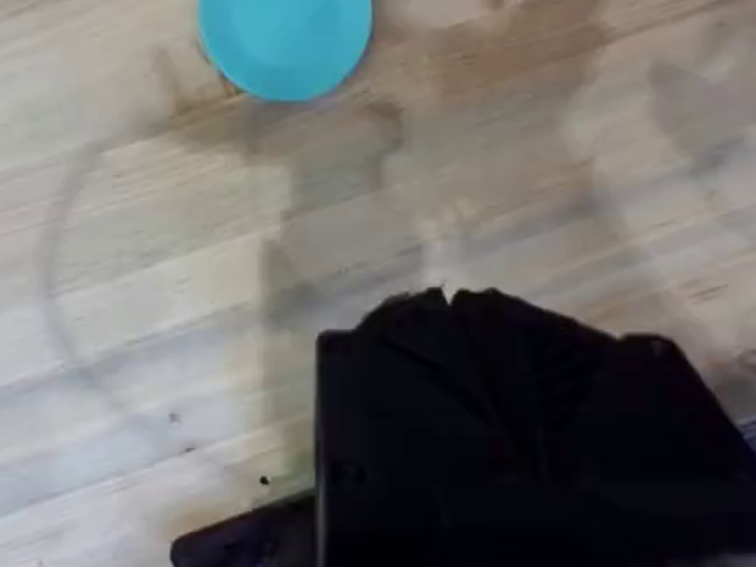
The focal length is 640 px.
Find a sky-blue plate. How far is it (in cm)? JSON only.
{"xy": [286, 14], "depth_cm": 42.6}
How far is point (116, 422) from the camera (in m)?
0.458
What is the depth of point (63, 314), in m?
0.444
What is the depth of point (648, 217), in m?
0.472
